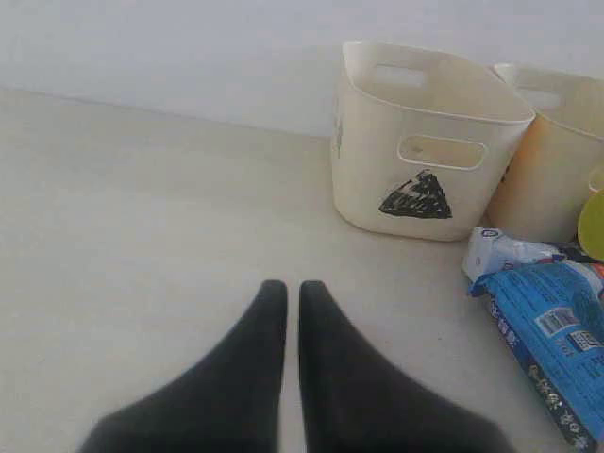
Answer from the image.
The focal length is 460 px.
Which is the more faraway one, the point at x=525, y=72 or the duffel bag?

The camera can't see the duffel bag from here.

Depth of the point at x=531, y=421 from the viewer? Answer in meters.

Around 0.27 metres

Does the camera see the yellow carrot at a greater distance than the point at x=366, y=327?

I can't find the yellow carrot in this picture.

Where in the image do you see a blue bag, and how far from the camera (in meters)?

x=558, y=329, 0.26 metres

